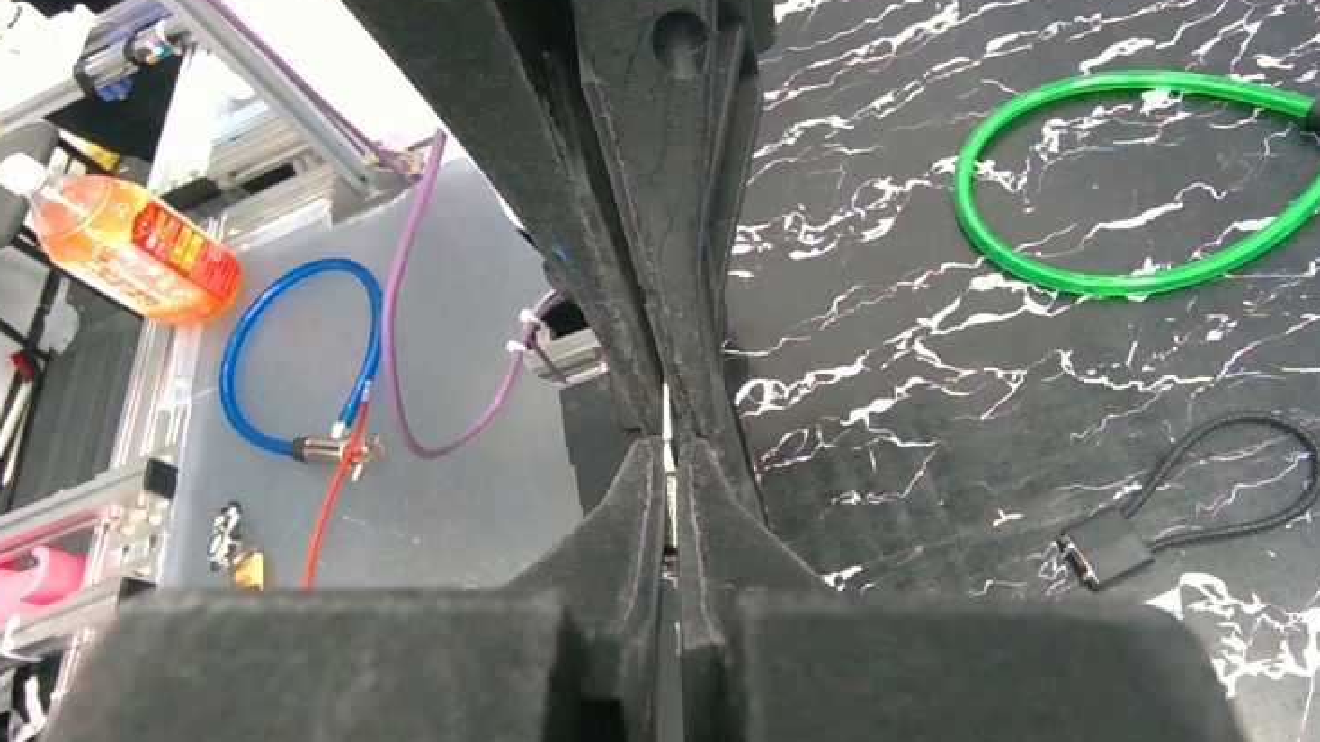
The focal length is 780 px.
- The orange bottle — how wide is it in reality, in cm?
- Roughly 9.7 centimeters
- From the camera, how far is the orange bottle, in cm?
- Roughly 69.3 centimeters
